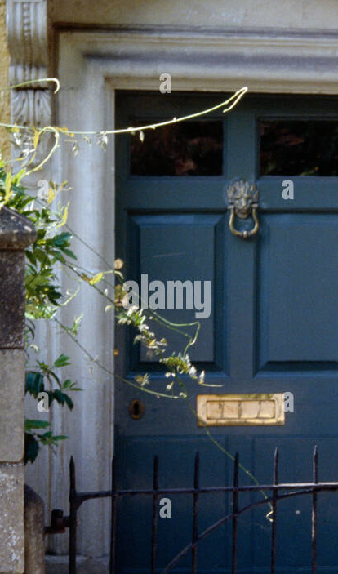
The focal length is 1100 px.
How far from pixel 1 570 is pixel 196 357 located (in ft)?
7.92

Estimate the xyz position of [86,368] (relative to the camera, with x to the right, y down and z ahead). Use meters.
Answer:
(-0.37, 0.36, 4.87)

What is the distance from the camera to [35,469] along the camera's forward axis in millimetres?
4797

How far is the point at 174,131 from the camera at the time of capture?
5106 millimetres

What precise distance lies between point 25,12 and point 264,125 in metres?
1.23

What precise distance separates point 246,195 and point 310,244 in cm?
37

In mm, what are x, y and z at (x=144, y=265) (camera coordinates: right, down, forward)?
(-114, -96, 5052)

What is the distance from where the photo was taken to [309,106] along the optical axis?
512cm

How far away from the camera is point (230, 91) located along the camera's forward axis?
16.4ft

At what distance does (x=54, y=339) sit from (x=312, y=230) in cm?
129

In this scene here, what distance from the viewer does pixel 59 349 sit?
4.83 meters

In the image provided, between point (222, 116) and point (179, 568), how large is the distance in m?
2.10

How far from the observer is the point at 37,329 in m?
4.80

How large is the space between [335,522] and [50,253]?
260 centimetres

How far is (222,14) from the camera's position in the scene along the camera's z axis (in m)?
4.88

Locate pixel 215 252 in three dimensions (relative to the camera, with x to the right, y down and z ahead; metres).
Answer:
(0.22, -0.16, 5.09)

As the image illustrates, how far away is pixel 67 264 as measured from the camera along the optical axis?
10.3 ft

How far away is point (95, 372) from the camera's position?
16.0 feet
